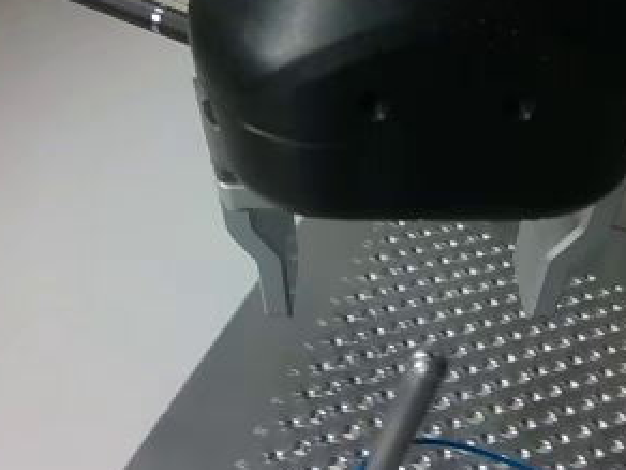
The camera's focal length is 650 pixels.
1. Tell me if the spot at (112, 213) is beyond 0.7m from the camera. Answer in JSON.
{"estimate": false}
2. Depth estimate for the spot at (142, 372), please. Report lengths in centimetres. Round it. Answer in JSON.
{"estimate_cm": 36}
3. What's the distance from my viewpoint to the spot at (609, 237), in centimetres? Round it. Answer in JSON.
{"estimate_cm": 48}
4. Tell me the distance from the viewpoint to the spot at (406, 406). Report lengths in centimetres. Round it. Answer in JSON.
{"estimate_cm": 20}
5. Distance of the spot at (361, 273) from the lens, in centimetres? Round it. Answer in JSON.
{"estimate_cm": 43}
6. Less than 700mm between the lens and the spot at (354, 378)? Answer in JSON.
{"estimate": true}
